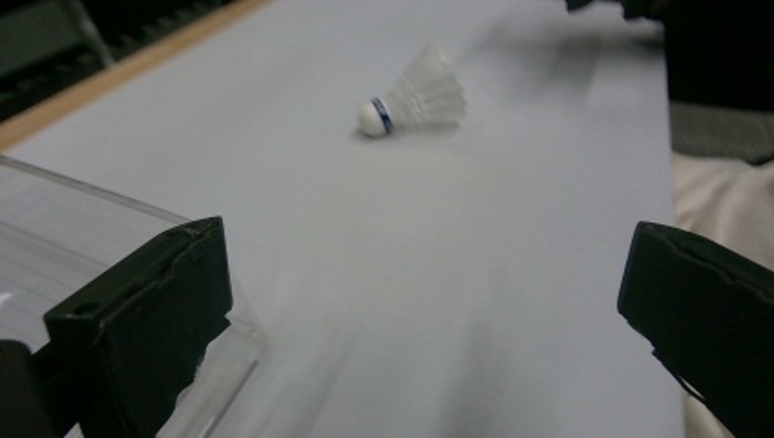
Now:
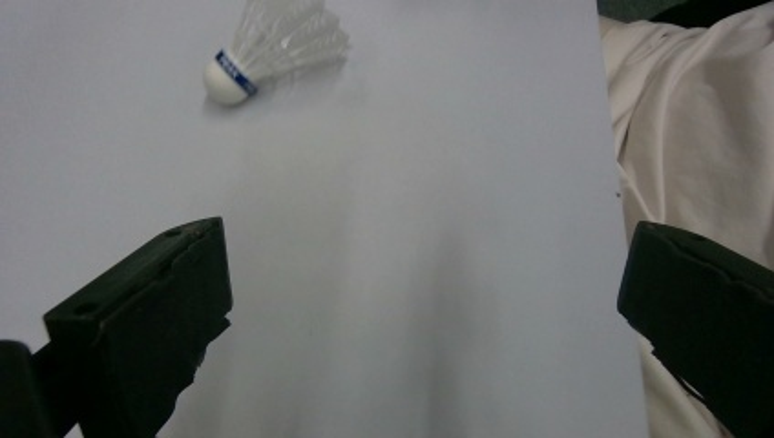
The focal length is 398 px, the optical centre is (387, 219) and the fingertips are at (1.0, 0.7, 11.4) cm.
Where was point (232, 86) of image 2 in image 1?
[378, 121]
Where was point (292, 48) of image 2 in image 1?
[425, 104]
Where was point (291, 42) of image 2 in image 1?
[425, 99]
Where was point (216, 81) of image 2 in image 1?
[367, 115]
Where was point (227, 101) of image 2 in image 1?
[369, 132]
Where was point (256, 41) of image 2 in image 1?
[401, 93]
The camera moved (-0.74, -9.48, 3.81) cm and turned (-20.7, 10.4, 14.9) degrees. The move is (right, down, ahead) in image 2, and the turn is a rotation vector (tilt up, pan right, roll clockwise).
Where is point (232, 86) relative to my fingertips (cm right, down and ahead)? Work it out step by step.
Same point in image 1: (378, 121)
Lens distortion: small
Without the rotation = (378, 121) rotated by (20.7, -10.4, -14.9) degrees = (244, -41)
Shift in y = -41 − 86 = -127 px
Pixels from centre = -41 − 219 = -260 px
Depth = (focal length × move down − pixels from centre × move ahead) ÷ shift = (398 × (-9.48) − (-260) × 3.81) ÷ (-127) = (-3773.04 − (-990.6)) ÷ (-127) = -2782.44 ÷ (-127) = 21.9 cm
Right of the camera = (x − centre x) × depth ÷ focal length = (232 − 387) × 21.9 ÷ 398 = -8.5 cm
Down from the camera = (y − centre y) × depth ÷ focal length = (86 − 219) × 21.9 ÷ 398 = -7.3 cm
Offset = (right, down, depth) − fingertips = (-8.5, -7.3, 21.9) − (1.0, 0.7, 11.4) = (-9.5, -8.0, 10.5) cm
Would closing now pinch that exact spot? no
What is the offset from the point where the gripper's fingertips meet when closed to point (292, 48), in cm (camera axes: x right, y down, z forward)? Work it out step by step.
Same point in image 1: (425, 104)
Lens distortion: small
Without the rotation = (425, 104) rotated by (20.7, -10.4, -14.9) degrees = (294, -76)
Shift in y = -76 − 48 = -124 px
Pixels from centre = -76 − 219 = -295 px
Depth = (focal length × move down − pixels from centre × move ahead) ÷ shift = (398 × (-9.48) − (-295) × 3.81) ÷ (-124) = (-3773.04 − (-1123.95)) ÷ (-124) = -2649.09 ÷ (-124) = 21.4 cm
Right of the camera = (x − centre x) × depth ÷ focal length = (292 − 387) × 21.4 ÷ 398 = -5.1 cm
Down from the camera = (y − centre y) × depth ÷ focal length = (48 − 219) × 21.4 ÷ 398 = -9.2 cm
Offset = (right, down, depth) − fingertips = (-5.1, -9.2, 21.4) − (1.0, 0.7, 11.4) = (-6.1, -9.9, 10.0) cm
Would closing now pinch that exact spot? no
